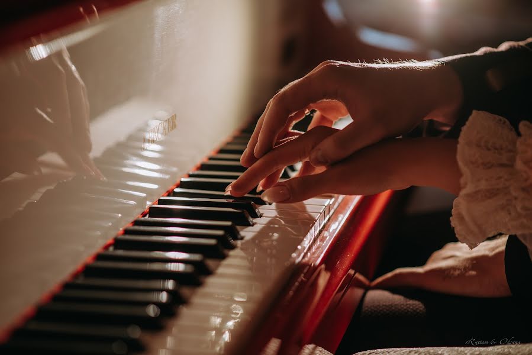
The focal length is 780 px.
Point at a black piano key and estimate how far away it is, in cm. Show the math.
Location: (100, 313)
Opposite edges: (36, 310), (161, 317)
Size in pixels = sqrt((161 - 36)^2 + (317 - 310)^2) = 125 px
Physical size ≈ 8.5 cm
Depth = focal length * physical size / size in pixels = 780 * 8.5 / 125 = 53.0 cm
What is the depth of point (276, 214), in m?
0.675
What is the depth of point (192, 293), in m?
0.557
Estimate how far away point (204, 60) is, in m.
0.780
